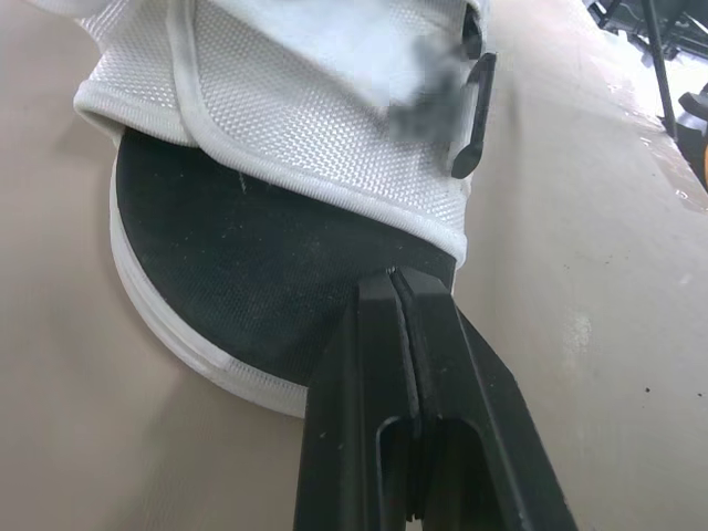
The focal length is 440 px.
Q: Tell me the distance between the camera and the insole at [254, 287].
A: 9.8 cm, roughly.
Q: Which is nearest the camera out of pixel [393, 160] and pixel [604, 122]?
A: The nearer one is pixel [393, 160].
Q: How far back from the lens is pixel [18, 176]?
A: Roughly 12.4 cm from the viewpoint.
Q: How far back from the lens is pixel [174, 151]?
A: It's about 11.2 cm away.
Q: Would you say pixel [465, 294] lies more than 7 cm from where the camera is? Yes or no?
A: Yes
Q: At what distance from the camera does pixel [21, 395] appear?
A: Estimated at 9.0 cm.
